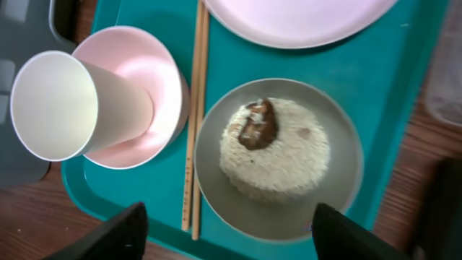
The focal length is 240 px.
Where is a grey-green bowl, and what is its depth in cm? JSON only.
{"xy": [339, 195], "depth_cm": 17.4}
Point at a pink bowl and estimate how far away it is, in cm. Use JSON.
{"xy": [156, 72], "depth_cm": 22.9}
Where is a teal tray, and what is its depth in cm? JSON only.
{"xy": [404, 86], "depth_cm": 18.6}
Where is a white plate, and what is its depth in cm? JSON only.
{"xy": [303, 17], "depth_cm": 20.0}
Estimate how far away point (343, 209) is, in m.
0.163
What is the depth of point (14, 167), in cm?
23.5
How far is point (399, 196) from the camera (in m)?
0.197
